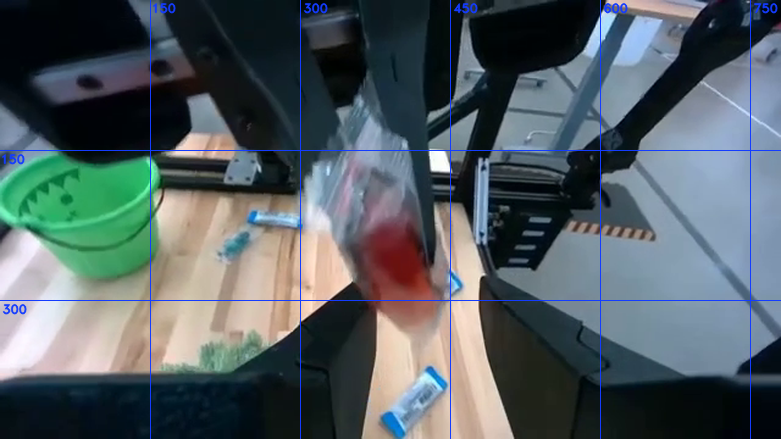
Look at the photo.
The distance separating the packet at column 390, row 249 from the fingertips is 1.4 inches.
